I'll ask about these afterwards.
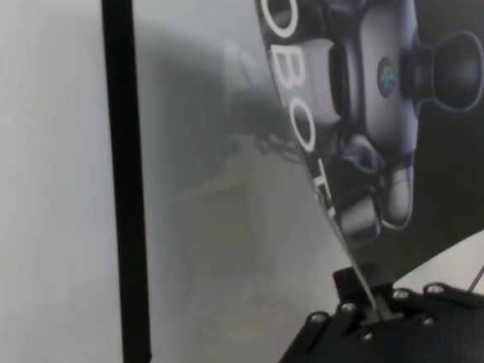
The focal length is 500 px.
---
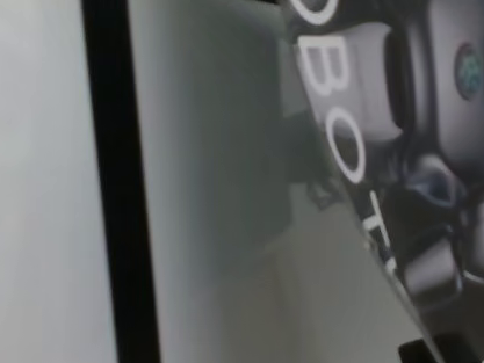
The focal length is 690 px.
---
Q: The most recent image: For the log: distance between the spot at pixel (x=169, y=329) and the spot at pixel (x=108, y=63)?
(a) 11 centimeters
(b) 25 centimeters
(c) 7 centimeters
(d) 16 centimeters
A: c
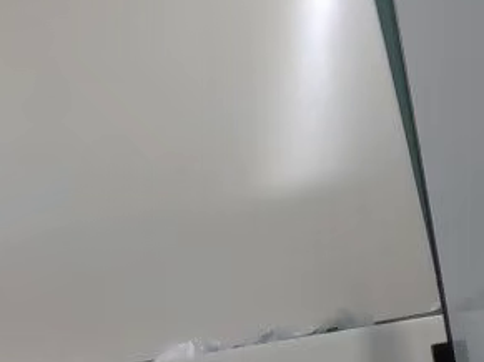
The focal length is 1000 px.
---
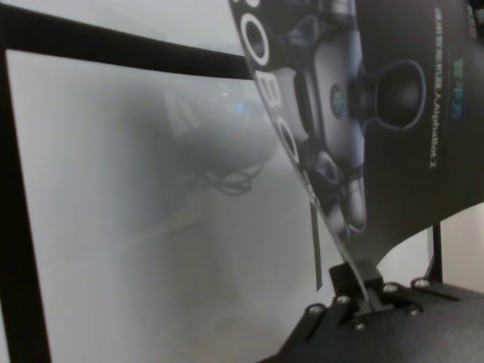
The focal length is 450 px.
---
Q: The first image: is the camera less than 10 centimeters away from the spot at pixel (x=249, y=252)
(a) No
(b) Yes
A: a
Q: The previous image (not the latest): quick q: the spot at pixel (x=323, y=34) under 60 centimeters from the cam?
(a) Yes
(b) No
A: b
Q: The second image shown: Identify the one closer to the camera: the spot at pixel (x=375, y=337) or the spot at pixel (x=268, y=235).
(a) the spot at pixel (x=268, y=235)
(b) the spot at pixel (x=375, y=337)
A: a
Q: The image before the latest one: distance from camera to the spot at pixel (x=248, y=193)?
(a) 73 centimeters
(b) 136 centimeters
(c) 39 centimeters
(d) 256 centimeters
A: b
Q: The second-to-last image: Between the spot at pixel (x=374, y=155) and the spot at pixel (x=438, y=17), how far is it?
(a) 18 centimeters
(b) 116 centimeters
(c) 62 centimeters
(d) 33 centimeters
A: c
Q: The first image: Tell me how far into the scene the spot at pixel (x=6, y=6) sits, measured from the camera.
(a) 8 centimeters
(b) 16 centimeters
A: b
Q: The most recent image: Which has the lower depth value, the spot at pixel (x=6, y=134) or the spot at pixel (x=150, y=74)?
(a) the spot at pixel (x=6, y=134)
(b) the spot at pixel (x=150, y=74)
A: a
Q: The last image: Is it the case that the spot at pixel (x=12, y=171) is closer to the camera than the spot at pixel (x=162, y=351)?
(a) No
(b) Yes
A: b
